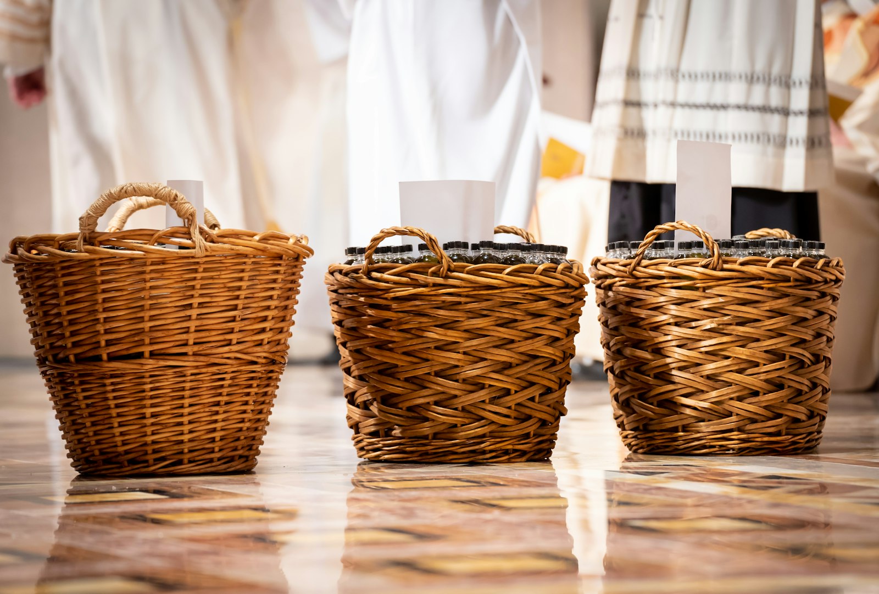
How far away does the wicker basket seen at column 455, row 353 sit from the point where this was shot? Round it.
about 7 ft
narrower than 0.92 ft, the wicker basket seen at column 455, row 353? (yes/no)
no
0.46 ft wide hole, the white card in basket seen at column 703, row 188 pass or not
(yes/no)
yes
